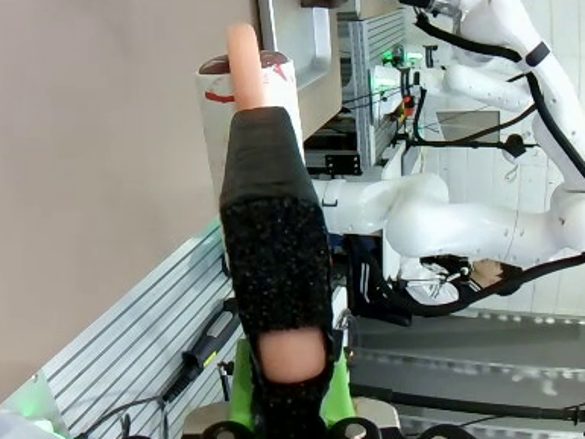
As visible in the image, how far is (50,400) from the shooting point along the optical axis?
62.8cm

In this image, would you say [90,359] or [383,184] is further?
[383,184]

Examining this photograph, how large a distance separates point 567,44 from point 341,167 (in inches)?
83.43

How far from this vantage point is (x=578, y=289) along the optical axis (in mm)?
3962

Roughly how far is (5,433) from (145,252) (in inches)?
10.55

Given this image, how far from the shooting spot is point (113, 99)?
51.6cm

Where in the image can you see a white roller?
(219, 132)

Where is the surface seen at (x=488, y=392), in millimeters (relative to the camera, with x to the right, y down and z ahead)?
(1374, 1206, 3560)

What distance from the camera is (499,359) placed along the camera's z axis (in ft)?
12.651

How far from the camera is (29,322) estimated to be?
0.434m

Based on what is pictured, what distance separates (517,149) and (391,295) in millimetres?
907

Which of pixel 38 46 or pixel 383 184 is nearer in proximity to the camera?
pixel 38 46

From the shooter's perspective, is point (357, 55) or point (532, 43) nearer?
point (532, 43)

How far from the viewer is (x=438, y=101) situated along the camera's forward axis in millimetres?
2579

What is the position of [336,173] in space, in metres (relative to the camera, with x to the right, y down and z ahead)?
(0.195, -0.199, 2.410)

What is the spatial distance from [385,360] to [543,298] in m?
1.381

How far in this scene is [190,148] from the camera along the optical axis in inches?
26.11

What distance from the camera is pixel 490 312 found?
4315 millimetres
